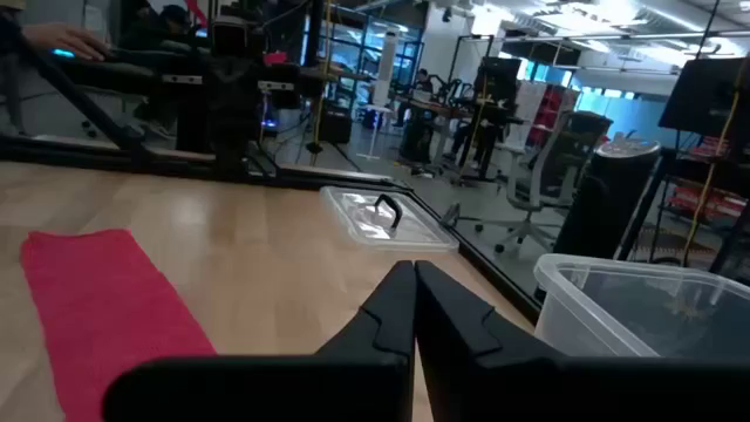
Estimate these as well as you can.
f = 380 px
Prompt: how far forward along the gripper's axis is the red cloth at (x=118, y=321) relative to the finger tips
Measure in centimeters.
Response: around 17.3 cm

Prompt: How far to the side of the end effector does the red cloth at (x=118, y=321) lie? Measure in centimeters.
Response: 23.3 cm to the left

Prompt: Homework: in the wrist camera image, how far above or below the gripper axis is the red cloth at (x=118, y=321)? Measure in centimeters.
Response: 14.5 cm down

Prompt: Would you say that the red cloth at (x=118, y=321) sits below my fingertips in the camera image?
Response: yes

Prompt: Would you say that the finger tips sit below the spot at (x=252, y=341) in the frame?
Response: no

